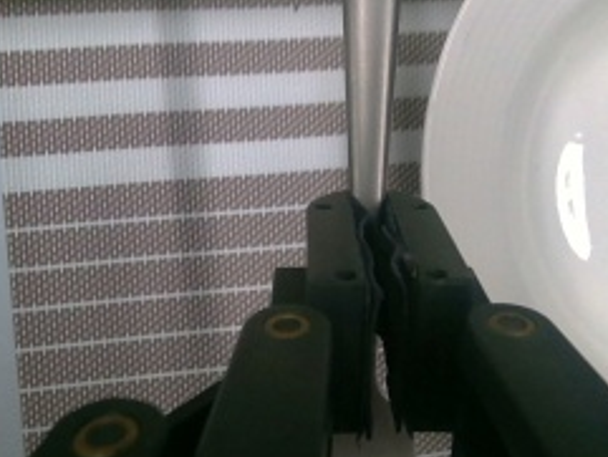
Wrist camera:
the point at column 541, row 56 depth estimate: 171 mm
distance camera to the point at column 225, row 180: 183 mm
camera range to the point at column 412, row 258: 81 mm
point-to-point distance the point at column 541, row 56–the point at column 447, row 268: 125 mm
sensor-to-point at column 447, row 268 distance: 77 mm
